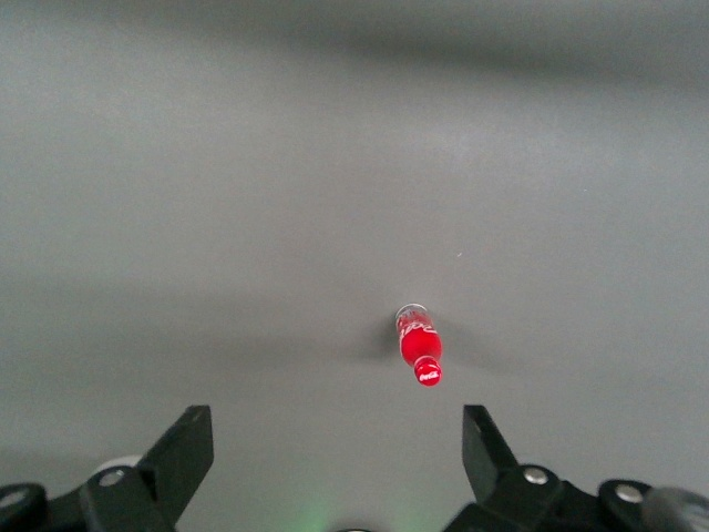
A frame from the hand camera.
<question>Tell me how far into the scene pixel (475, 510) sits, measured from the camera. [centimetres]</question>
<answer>8.8 cm.</answer>
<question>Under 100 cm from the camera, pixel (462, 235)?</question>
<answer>Yes.</answer>
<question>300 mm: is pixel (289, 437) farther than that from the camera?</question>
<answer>Yes.</answer>
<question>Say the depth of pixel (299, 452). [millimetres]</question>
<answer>694 mm.</answer>
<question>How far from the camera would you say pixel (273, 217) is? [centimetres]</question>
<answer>61.0 cm.</answer>
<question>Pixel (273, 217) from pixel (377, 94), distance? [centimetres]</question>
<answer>21.6 cm.</answer>
